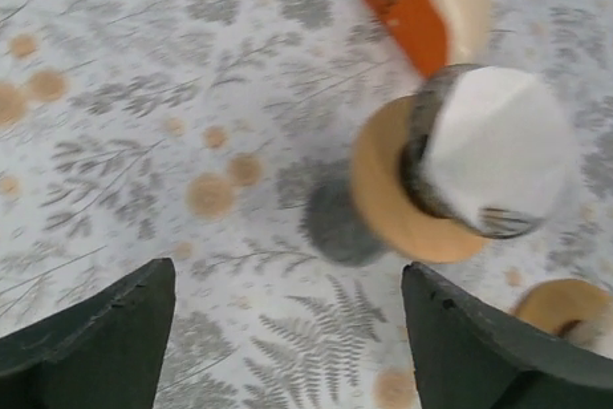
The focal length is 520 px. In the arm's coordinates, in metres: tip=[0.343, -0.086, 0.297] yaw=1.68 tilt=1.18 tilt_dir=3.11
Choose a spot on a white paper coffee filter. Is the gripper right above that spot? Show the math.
White paper coffee filter: pixel (500, 150)
Spot straight below the gripper: (173, 327)
Gap right in the picture: about 0.144 m
Gap up in the picture: about 0.086 m
Picture right, in the arm's axes = (cos(yaw), sin(yaw)) = (cos(1.68), sin(1.68)) = (-0.109, 0.994)
Picture up, in the arm's axes = (-sin(yaw), cos(yaw)) = (-0.994, -0.109)
Move = gap right * picture right + gap up * picture up = 0.144 * (-0.109, 0.994) + 0.086 * (-0.994, -0.109) = (-0.101, 0.134) m
Goal = tip + move = (0.343, -0.086) + (-0.101, 0.134) = (0.242, 0.048) m
Length of the move = sqrt((-0.101)^2 + 0.134^2) = 0.168 m
Lined up (within 0.02 m)? 0.168 >= 0.02, so no
